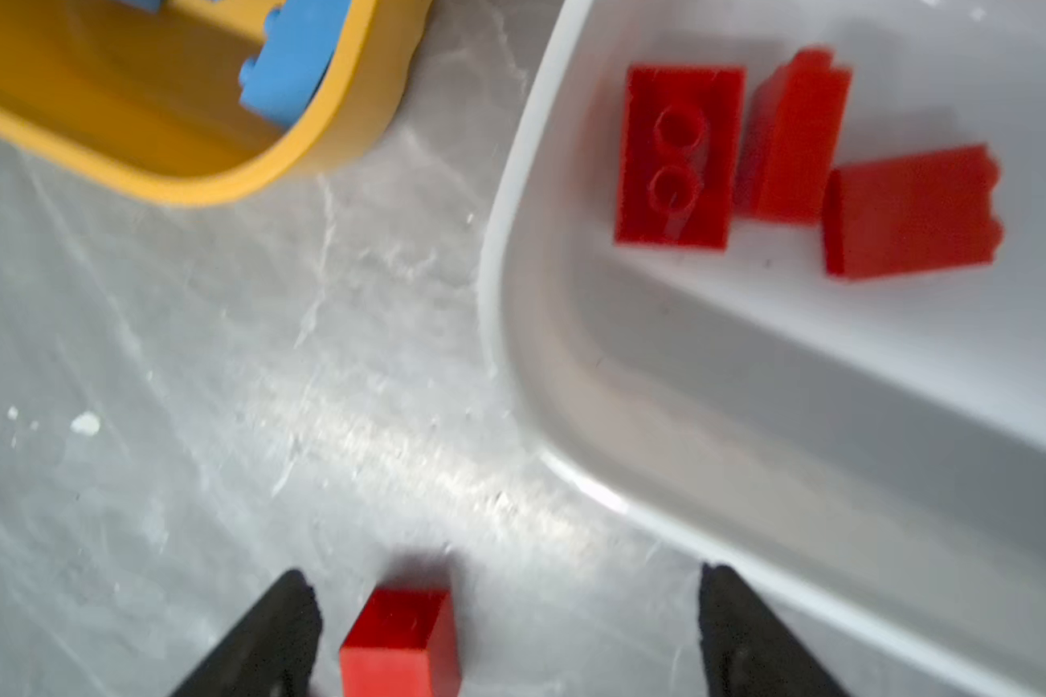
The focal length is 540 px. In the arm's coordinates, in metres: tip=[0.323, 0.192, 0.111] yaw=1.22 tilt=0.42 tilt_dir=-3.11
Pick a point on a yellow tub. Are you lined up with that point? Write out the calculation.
Yellow tub: at (104, 85)
Going straight down, the gripper lands at: (538, 421)
Gap right in the picture ≈ -0.160 m
Gap up in the picture ≈ 0.112 m
Picture right, in the arm's axes = (cos(yaw), sin(yaw)) = (cos(1.22), sin(1.22)) = (0.344, 0.939)
Picture up, in the arm's axes = (-sin(yaw), cos(yaw)) = (-0.939, 0.344)
Move = gap right · picture right + gap up · picture up = -0.160 · (0.344, 0.939) + 0.112 · (-0.939, 0.344) = (-0.160, -0.112) m
New position = tip + move = (0.323, 0.192) + (-0.160, -0.112) = (0.163, 0.080) m
Distance to move = √((-0.160)² + (-0.112)²) = 0.195 m
Lined up (within 0.02 m)? 0.195 ≥ 0.02, so no
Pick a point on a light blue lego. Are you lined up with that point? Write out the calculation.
Light blue lego: at (281, 78)
Going straight down, the gripper lands at: (538, 421)
Gap right in the picture ≈ -0.074 m
Gap up in the picture ≈ 0.104 m
Picture right, in the arm's axes = (cos(yaw), sin(yaw)) = (cos(1.22), sin(1.22)) = (0.344, 0.939)
Picture up, in the arm's axes = (-sin(yaw), cos(yaw)) = (-0.939, 0.344)
Move = gap right · picture right + gap up · picture up = -0.074 · (0.344, 0.939) + 0.104 · (-0.939, 0.344) = (-0.123, -0.034) m
New position = tip + move = (0.323, 0.192) + (-0.123, -0.034) = (0.200, 0.158) m
Distance to move = √((-0.123)² + (-0.034)²) = 0.128 m
Lined up (within 0.02 m)? 0.128 ≥ 0.02, so no
